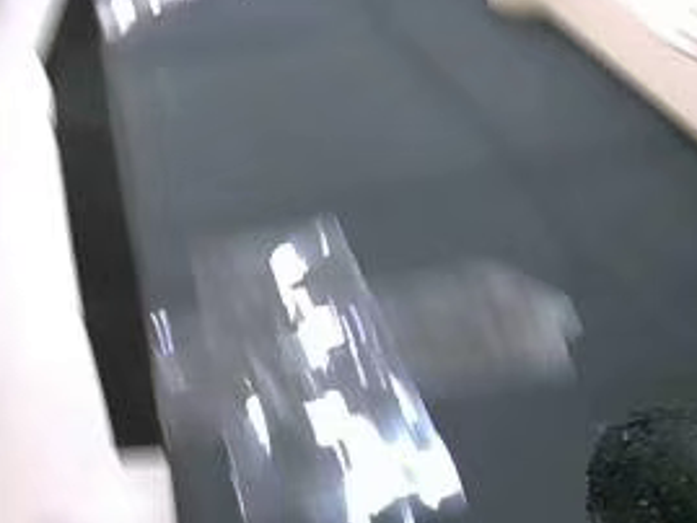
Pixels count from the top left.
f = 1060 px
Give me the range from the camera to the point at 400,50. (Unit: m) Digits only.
0.530

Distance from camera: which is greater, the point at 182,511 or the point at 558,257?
point at 558,257

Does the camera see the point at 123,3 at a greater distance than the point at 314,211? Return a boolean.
true

